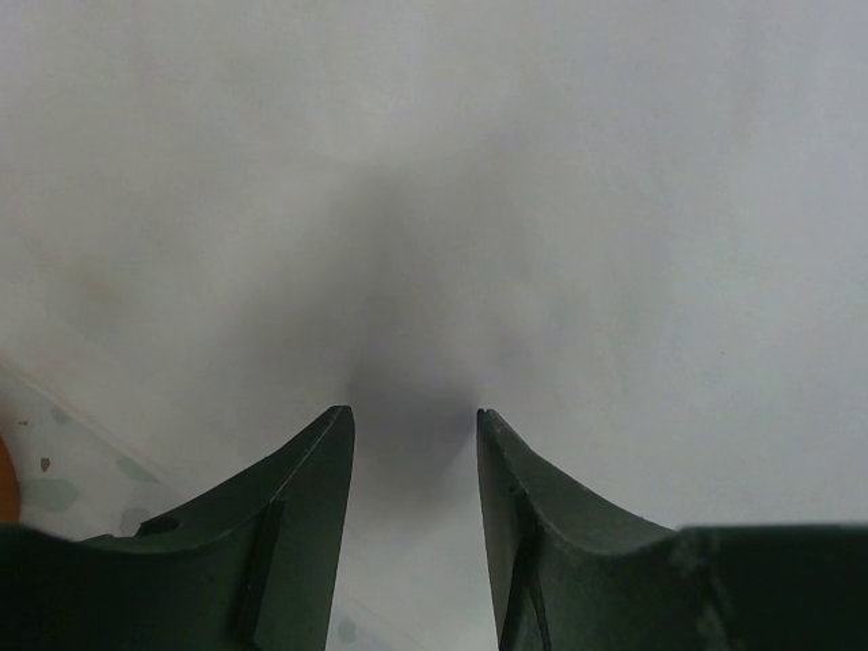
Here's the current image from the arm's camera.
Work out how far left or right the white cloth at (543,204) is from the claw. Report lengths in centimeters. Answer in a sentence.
The side offset from the fingertips to the white cloth at (543,204) works out to 3.6 centimetres right.

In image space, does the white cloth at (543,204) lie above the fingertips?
Yes.

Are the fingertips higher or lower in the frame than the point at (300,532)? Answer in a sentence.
In the frame, the fingertips appear higher than the point at (300,532).

